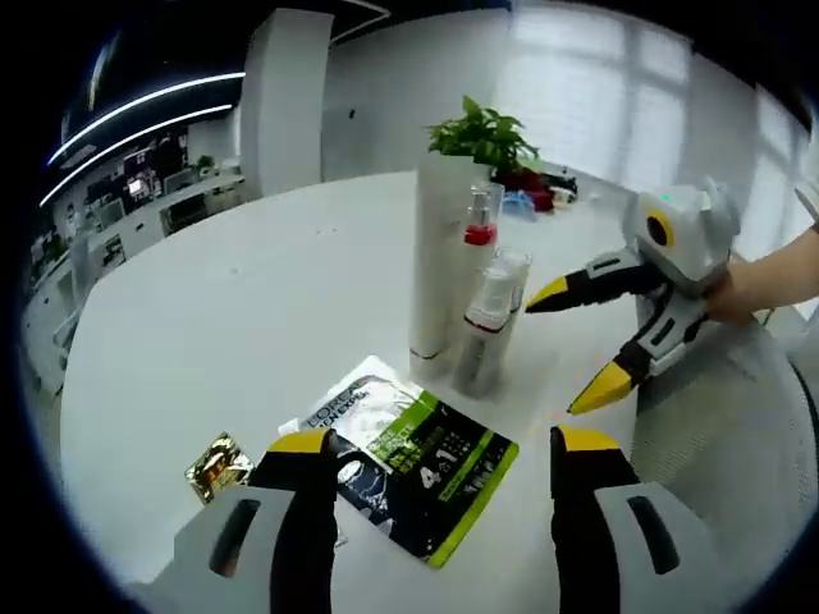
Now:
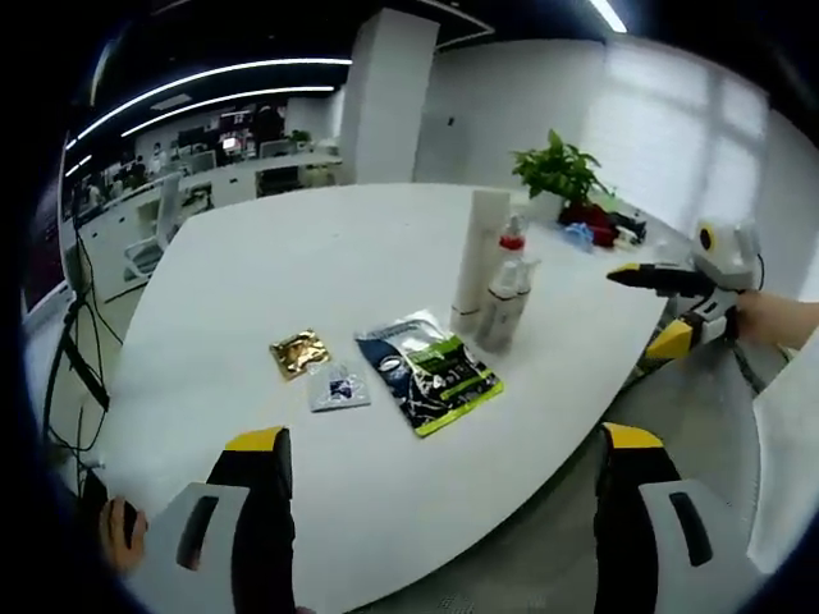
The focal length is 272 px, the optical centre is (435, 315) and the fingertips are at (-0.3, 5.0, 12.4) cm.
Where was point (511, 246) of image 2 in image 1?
[478, 240]
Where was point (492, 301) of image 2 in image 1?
[473, 334]
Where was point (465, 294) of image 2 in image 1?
[427, 330]
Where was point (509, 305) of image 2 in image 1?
[501, 333]
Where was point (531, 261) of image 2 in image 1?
[521, 262]
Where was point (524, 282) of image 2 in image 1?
[515, 293]
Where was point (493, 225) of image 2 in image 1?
[456, 214]
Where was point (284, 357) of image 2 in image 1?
[207, 490]
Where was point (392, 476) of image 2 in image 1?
out of view
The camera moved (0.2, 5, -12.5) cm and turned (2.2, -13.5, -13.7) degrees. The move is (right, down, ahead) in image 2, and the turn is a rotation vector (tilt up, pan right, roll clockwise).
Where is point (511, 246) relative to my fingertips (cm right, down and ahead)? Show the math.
Same point in image 1: (478, 240)
Lens distortion: small
Corrected for the turn = (478, 240) rotated by (-2.2, 13.5, 13.7) degrees = (563, 267)
Parallax in x = 563 - 511 = 52 px
Pixels from centre = 563 - 435 = 128 px
Depth = (focal length * move right - pixels from centre * move ahead) / parallax = (272 * 0.2 - 128 * (-12.5)) / 52 = (54.4 - (-1600)) / 52 = 1654.4 / 52 = 31.8 cm
Right of the camera: about 9.2 cm
Down from the camera: about -8.5 cm
From the fingertips = (right, down, depth) - fingertips = (9.2, -8.5, 31.8) - (-0.3, 5.0, 12.4) = (9.5, -13.5, 19.4) cm
Between the fingers? no
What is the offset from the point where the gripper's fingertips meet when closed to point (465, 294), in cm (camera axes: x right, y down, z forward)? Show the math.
Same point in image 1: (427, 330)
Lens distortion: small
Corrected for the turn = (427, 330) rotated by (-2.2, 13.5, 13.7) degrees = (487, 346)
Parallax in y = 346 - 294 = 52 px
Pixels from centre = 346 - 315 = 31 px
Depth = (focal length * move down - pixels from centre * move ahead) / parallax = (272 * 5 - 31 * (-12.5)) / 52 = (1360 - (-387.5)) / 52 = 1747.5 / 52 = 33.6 cm
Right of the camera: about 3.6 cm
Down from the camera: about -2.5 cm
From the fingertips = (right, down, depth) - fingertips = (3.6, -2.5, 33.6) - (-0.3, 5.0, 12.4) = (3.9, -7.5, 21.2) cm
Between the fingers? no
